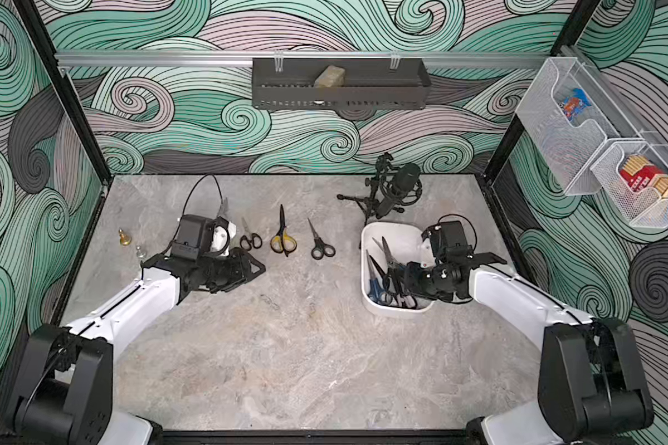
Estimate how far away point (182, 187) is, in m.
1.21
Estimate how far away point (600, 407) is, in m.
0.44
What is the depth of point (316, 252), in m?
1.06
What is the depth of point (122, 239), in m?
1.07
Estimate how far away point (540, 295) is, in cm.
54.2
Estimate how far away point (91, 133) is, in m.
1.15
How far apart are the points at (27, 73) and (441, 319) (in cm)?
109.4
